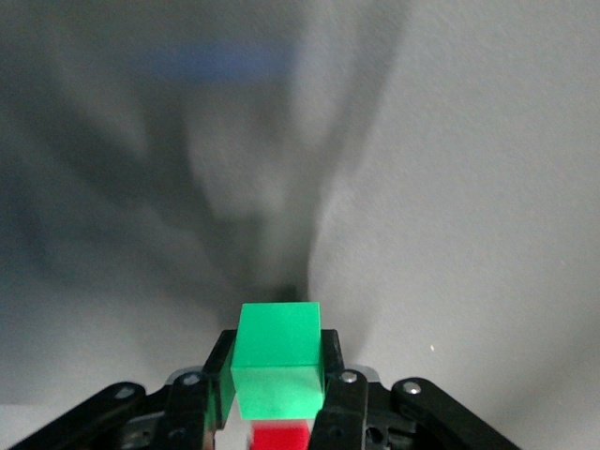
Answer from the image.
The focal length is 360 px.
[INFO] Euclidean distance the spot at (x=82, y=374) to the spot at (x=581, y=118) (centimeters): 30
[INFO] measured depth of the spot at (x=477, y=317) (centimeters): 22
[INFO] the spot at (x=64, y=232) ↔ the spot at (x=477, y=317) distance (centimeters): 23
[INFO] spatial distance the spot at (x=461, y=399) to the spot at (x=397, y=222) (centimeters): 19
[INFO] farther object (the spot at (x=82, y=374) | the spot at (x=64, y=232)): spot at (x=82, y=374)
[INFO] the spot at (x=148, y=43) camera distance (centimeters): 12
[INFO] the spot at (x=397, y=222) depth (from camera) (centimeters): 17
[INFO] the spot at (x=581, y=118) depth (from camera) (centimeters): 15
